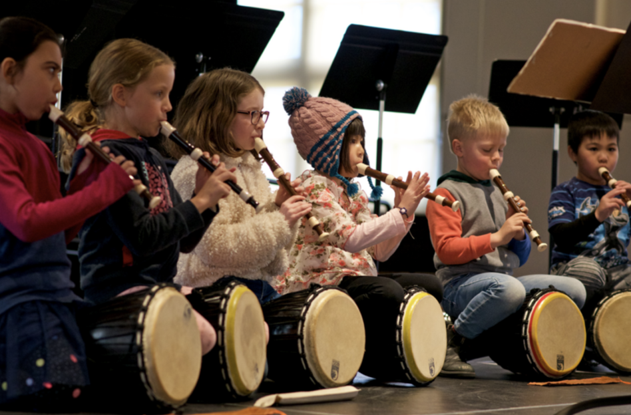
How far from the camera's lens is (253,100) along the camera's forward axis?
5.15 m

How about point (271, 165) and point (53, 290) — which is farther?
point (271, 165)

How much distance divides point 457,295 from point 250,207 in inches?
55.7

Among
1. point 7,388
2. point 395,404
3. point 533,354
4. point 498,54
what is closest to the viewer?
point 7,388

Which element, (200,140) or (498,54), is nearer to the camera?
(200,140)

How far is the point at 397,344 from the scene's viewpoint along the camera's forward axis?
5094 mm

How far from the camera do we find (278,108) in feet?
43.5

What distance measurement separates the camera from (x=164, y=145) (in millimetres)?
5296

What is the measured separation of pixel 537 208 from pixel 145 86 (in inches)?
309

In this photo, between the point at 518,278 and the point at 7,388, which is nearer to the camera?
the point at 7,388

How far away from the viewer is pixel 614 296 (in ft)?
20.4

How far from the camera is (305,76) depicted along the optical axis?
13.1 metres

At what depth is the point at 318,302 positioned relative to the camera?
15.1 ft

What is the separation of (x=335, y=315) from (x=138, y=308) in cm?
124

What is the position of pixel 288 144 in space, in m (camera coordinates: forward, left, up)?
(13.14, 0.24, 0.56)

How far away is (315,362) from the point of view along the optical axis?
14.9 ft

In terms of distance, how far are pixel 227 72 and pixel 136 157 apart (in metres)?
1.18

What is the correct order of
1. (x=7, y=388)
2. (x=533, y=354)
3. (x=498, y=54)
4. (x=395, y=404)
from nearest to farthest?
(x=7, y=388)
(x=395, y=404)
(x=533, y=354)
(x=498, y=54)

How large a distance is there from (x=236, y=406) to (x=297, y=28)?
937 centimetres

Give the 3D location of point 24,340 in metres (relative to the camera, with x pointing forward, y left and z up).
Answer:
(3.44, 0.68, -0.31)

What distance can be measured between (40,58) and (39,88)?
0.26ft

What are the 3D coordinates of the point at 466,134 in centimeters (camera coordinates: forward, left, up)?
(642, -66, 32)

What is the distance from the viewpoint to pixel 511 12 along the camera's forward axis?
11803 millimetres
